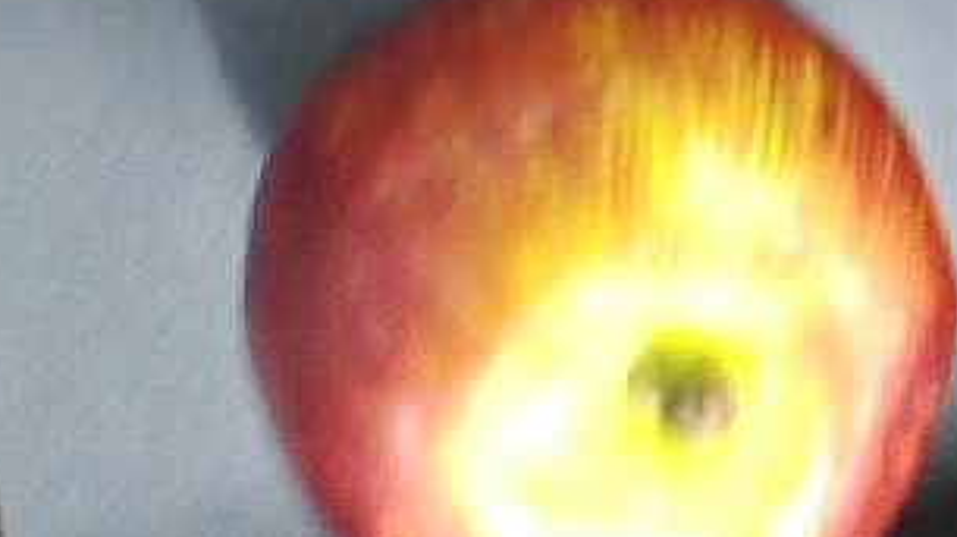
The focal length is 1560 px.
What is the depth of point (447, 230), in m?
0.140
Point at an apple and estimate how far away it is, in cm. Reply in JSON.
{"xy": [604, 284], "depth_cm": 13.8}
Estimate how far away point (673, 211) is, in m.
0.138
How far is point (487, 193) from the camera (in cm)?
14.0
